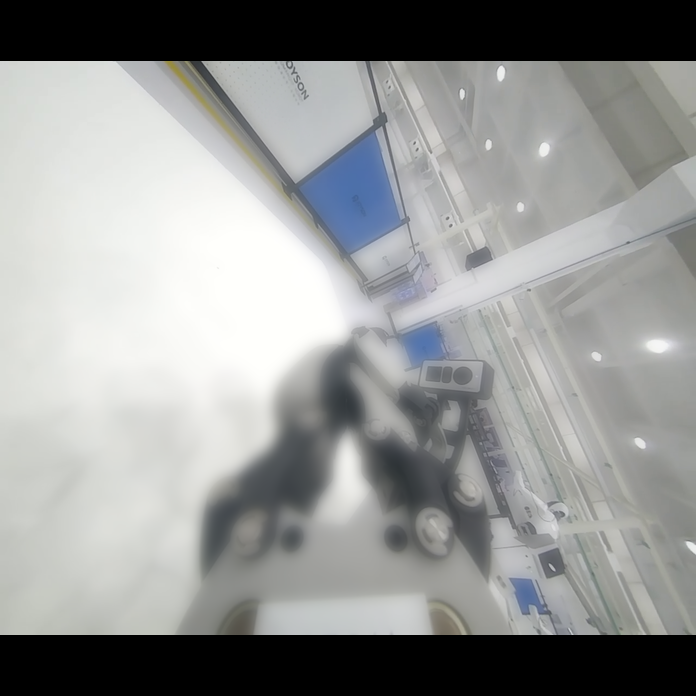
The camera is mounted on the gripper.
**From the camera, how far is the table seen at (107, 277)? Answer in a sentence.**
The estimated depth of the table seen at (107, 277) from the camera is 7.0 in.

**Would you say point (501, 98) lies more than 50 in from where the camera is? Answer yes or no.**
Yes

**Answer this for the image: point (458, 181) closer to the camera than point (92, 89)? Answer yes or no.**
No

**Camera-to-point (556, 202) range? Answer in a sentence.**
Point (556, 202) lies at roughly 113.5 in from the camera.

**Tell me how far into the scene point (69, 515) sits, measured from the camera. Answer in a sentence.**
Looking through the camera, point (69, 515) is about 5.0 in away.

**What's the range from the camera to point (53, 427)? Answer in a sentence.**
Seen from the camera, point (53, 427) lies at a depth of 5.1 in.

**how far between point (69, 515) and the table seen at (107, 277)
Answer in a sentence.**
The direct distance between point (69, 515) and the table seen at (107, 277) works out to 6.0 in.

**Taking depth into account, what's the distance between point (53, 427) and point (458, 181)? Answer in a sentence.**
Point (53, 427) and point (458, 181) sit about 203.6 in from each other.

